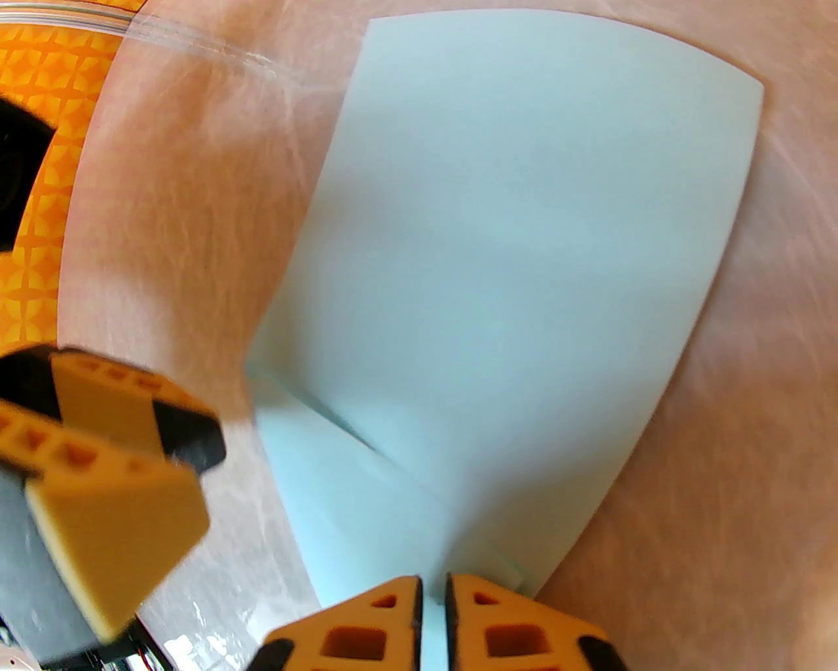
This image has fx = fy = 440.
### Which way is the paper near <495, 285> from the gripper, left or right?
Easy: right.

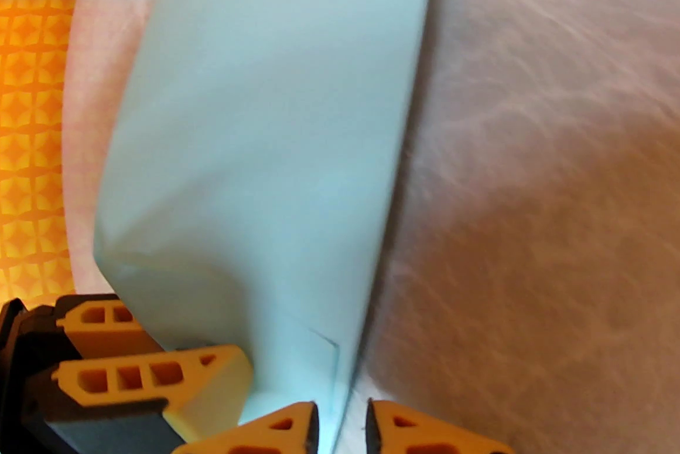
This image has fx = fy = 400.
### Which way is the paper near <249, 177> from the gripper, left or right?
Easy: left.

